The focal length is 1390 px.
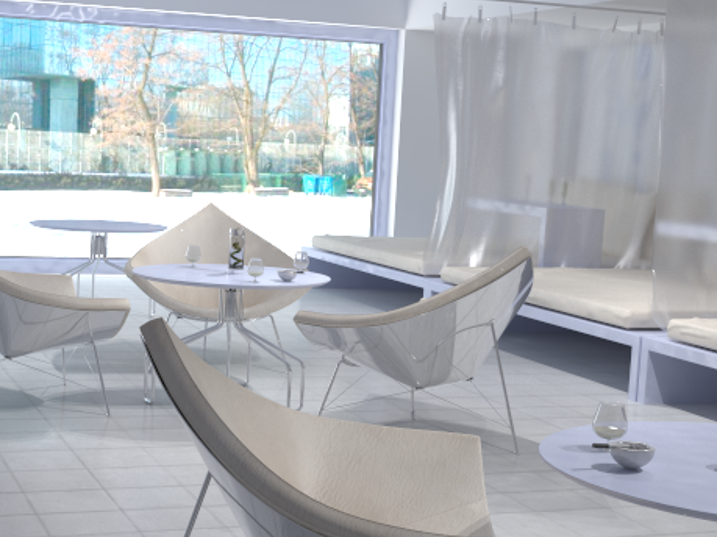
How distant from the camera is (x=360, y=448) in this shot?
120 inches

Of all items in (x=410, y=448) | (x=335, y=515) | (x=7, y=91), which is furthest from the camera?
(x=7, y=91)

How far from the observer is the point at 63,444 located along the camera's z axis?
4.80 m

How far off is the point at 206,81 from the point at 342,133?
54.7 inches

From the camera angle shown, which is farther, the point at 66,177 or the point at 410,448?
the point at 66,177

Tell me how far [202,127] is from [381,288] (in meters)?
2.80

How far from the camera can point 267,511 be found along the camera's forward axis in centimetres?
231

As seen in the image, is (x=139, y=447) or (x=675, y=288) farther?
(x=675, y=288)

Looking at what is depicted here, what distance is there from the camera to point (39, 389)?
18.9 feet

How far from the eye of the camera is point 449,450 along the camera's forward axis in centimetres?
307

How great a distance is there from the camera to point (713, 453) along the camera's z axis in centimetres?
275

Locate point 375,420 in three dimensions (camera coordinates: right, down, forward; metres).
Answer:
(0.07, 0.61, 5.54)

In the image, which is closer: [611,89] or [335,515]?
[335,515]

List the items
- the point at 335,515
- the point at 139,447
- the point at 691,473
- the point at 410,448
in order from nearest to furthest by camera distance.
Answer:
1. the point at 335,515
2. the point at 691,473
3. the point at 410,448
4. the point at 139,447

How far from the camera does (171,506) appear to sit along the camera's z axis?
4.09 meters

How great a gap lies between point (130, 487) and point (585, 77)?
5.15m

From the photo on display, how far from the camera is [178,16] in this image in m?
10.5

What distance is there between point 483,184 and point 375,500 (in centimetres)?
555

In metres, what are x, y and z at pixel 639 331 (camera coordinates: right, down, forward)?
(1.28, 0.29, 6.42)

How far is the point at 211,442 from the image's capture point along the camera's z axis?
7.81ft

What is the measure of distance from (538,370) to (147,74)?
622cm

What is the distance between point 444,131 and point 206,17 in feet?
10.1

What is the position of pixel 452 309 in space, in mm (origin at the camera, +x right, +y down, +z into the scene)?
(330, 148, 4940)
